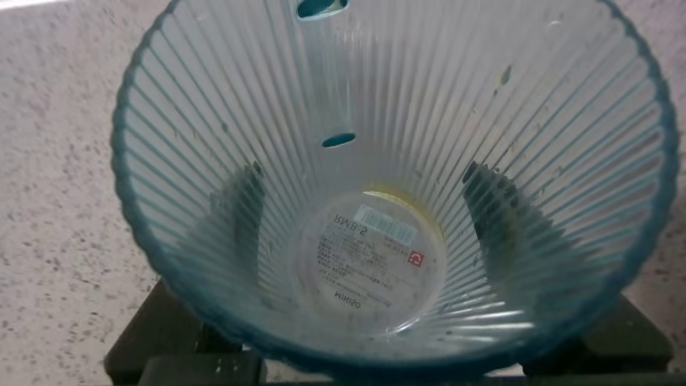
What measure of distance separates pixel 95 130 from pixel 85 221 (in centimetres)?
6.5

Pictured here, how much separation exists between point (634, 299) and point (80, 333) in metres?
0.301

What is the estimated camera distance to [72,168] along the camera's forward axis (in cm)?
23.2

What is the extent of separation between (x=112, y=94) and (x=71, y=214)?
0.289 ft

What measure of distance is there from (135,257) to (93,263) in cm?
2.8

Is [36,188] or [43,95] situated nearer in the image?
[36,188]

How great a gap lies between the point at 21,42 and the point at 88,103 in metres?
0.091

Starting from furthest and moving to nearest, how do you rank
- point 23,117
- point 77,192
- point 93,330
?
point 23,117 → point 77,192 → point 93,330

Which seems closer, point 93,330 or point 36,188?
point 93,330

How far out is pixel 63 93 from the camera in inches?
9.89

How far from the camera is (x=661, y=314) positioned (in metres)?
0.168

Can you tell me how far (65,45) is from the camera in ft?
0.866

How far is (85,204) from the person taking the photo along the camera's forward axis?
0.224 m

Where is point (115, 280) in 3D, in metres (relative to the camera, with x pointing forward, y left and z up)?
(0.207, 0.133, -0.053)

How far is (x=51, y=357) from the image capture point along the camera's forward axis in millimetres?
198

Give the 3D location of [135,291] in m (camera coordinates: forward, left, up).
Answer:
(0.203, 0.119, -0.059)

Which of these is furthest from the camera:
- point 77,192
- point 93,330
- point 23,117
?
point 23,117

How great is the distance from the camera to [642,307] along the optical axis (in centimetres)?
17.0

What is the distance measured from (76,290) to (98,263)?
0.064 ft

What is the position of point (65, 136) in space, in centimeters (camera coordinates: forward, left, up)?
(24.1, 19.0, 3.9)

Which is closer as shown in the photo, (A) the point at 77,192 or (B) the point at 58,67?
(A) the point at 77,192

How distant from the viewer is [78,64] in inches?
10.13

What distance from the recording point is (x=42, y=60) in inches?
10.33
